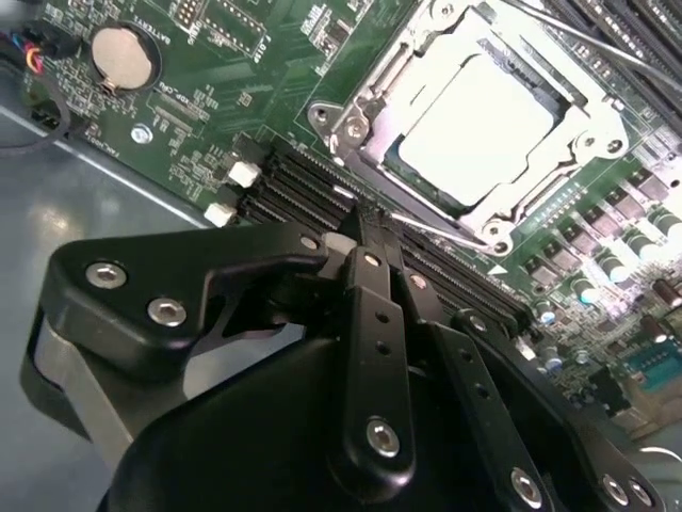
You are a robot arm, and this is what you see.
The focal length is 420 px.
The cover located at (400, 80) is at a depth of 14 cm.
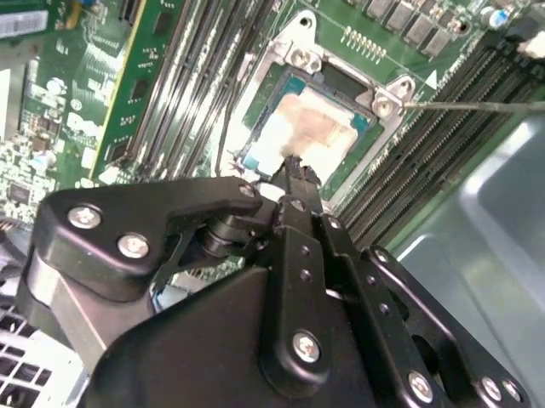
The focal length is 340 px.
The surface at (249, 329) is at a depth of 7 cm.
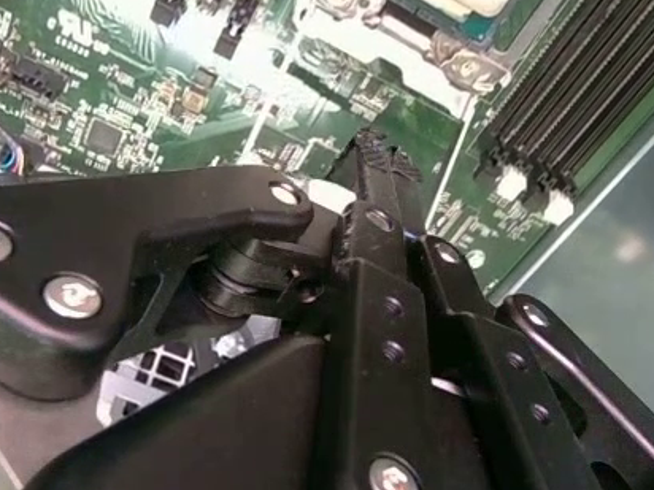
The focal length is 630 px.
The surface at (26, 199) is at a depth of 8 cm.
